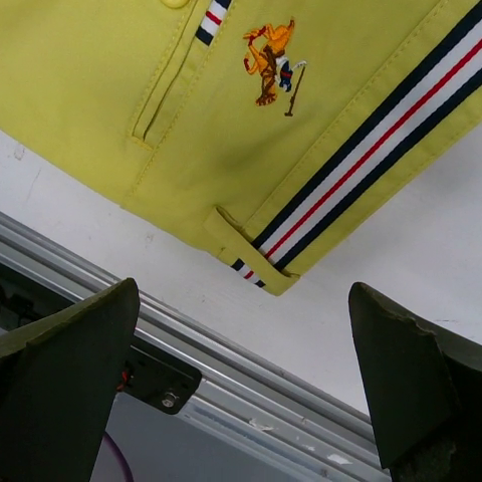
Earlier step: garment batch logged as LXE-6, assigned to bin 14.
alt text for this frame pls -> Yellow-green garment with striped trim on a white surface, seen between two dark gripper fingers.
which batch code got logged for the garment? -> LXE-6
I need the approach-axis distance from the fingertips to the embroidered logo at (274, 65). Reply in plain English. -> 6.8 cm or so.
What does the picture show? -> It shows a close overhead view of a yellow-green piece of clothing with a striped band, lying on a white surface beside a metal rail, with gripper fingers in the foreground.
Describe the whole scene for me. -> A yellow-green garment with navy, white and red striped trim and a small embroidered figure lies on a white surface. Two dark gripper fingers come in from the lower left and lower right. A metal rail runs diagonally along the edge of the surface, with a black part attached near it.
Is the embroidered logo at (274, 65) to the gripper's left or to its right? Reply in plain English. -> I'd say right.
